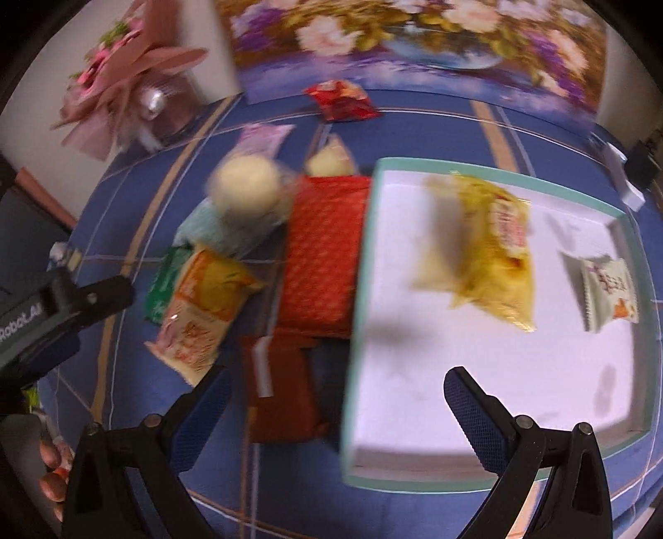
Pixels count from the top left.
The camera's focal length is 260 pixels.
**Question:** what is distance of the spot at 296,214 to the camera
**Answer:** Roughly 0.182 meters.

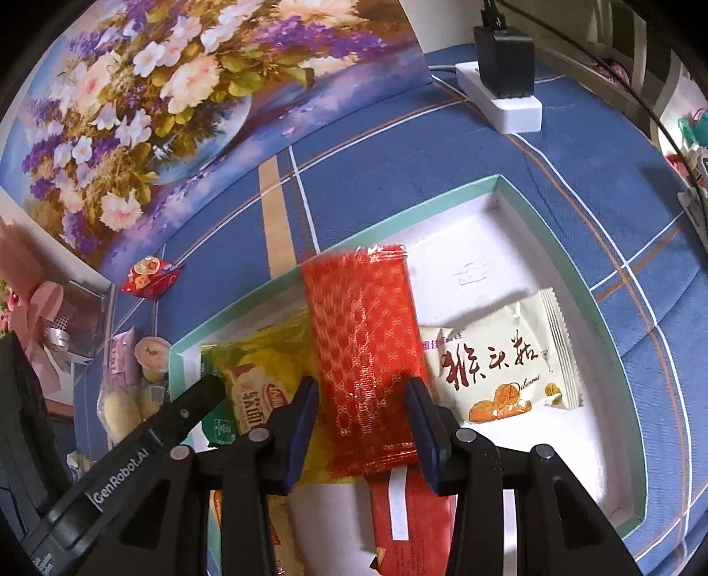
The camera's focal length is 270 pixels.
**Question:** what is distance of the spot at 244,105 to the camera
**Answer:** Roughly 0.221 meters.

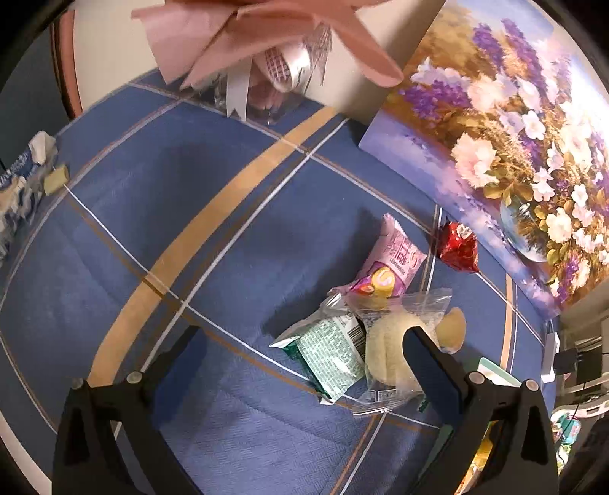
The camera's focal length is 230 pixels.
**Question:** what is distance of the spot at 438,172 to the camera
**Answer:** Roughly 0.283 meters.

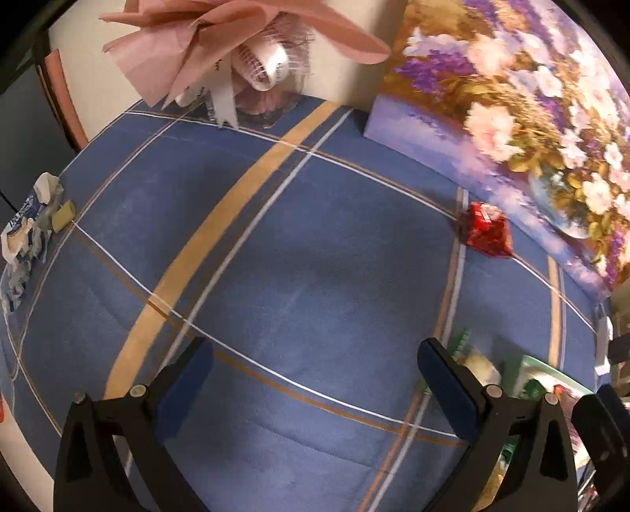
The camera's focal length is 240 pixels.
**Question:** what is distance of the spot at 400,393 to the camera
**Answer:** Roughly 0.167 meters.

